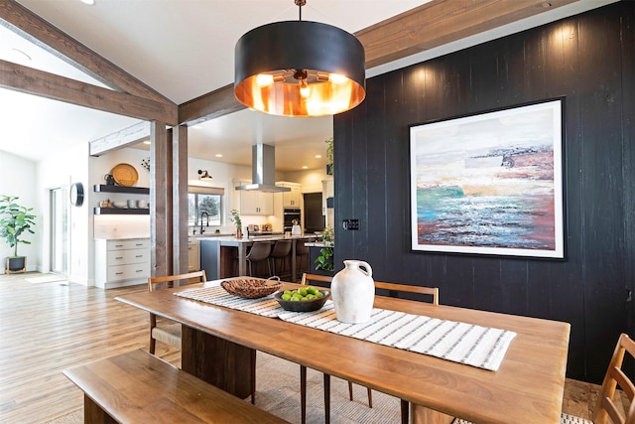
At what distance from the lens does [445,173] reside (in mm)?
2984

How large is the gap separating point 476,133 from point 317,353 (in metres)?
2.35

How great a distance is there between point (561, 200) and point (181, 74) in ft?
12.1

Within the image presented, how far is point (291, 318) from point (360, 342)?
0.41 meters

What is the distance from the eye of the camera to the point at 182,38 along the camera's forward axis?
316 centimetres

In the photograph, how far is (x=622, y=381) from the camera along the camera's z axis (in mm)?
1143

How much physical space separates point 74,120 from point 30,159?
3.85 metres

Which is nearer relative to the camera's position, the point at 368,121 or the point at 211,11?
the point at 211,11

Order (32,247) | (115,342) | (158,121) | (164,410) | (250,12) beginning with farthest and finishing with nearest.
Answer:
(32,247) → (158,121) → (115,342) → (250,12) → (164,410)

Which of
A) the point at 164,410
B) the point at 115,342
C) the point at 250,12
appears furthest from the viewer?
the point at 115,342

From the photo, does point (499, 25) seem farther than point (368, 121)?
No

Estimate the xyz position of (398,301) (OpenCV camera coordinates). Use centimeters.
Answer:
(46, 51, 201)

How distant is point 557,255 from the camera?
2.50m

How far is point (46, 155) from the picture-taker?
771 centimetres

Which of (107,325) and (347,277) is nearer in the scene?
(347,277)

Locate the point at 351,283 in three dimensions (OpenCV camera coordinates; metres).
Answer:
(0.15, 0.31, 1.51)

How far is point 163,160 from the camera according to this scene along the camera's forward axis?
4.34 m

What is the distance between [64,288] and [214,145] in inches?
145

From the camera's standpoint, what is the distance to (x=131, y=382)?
1.64 m

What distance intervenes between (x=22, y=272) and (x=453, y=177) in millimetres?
9524

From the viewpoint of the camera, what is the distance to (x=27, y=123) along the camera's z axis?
5.95 meters

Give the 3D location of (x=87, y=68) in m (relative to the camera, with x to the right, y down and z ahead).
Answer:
(-2.43, -1.52, 3.73)

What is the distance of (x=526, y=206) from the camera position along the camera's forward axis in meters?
2.61
